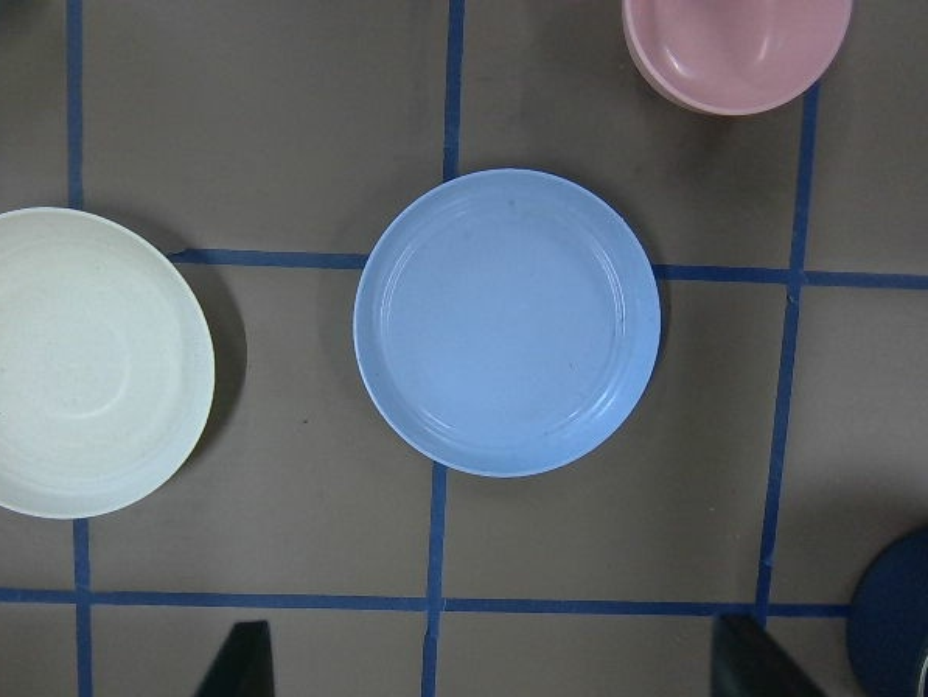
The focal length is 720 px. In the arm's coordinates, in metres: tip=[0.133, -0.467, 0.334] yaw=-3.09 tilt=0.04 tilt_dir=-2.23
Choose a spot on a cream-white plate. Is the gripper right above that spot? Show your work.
Cream-white plate: at (73, 349)
Going straight down, the gripper lands at: (442, 426)
Error right in the image: about -0.246 m
Error up in the image: about 0.057 m
Image right, in the arm's axes = (cos(yaw), sin(yaw)) = (cos(-3.09), sin(-3.09)) = (-0.999, -0.052)
Image up, in the arm's axes = (-sin(yaw), cos(yaw)) = (0.052, -0.999)
Move = error right * image right + error up * image up = -0.246 * (-0.999, -0.052) + 0.057 * (0.052, -0.999) = (0.249, -0.044) m
Goal = tip + move = (0.133, -0.467) + (0.249, -0.044) = (0.382, -0.511) m
Length of the move = sqrt(0.249^2 + (-0.044)^2) = 0.253 m
Lined up (within 0.02 m)? 0.253 >= 0.02, so no
